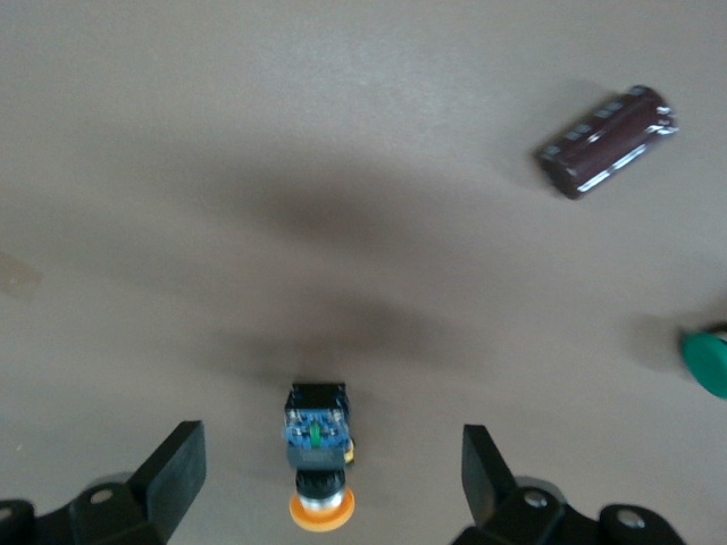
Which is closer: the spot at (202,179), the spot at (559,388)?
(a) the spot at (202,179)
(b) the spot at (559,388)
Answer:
a
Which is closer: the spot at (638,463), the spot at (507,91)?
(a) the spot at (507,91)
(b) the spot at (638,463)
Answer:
a
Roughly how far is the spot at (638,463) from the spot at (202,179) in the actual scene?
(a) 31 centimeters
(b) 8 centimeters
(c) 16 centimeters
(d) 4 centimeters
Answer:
a
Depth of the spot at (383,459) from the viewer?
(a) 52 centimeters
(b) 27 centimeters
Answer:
b
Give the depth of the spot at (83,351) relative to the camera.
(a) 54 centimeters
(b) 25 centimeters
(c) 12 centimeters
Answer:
b
